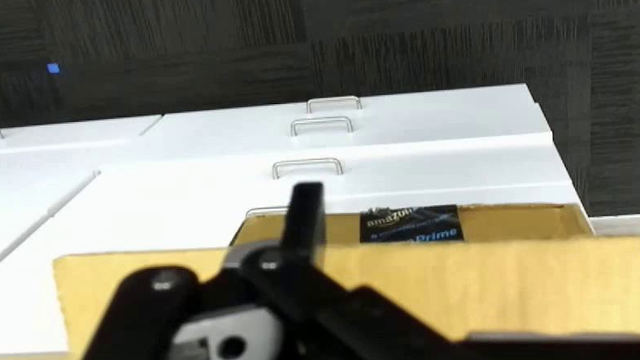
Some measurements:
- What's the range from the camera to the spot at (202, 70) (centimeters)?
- about 135.1cm
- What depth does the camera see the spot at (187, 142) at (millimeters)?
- about 1139mm
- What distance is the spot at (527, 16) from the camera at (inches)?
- about 45.9in
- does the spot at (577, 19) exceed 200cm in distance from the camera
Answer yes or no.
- no
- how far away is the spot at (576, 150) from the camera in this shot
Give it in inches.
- about 50.4in
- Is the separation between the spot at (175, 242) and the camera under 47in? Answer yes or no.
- yes
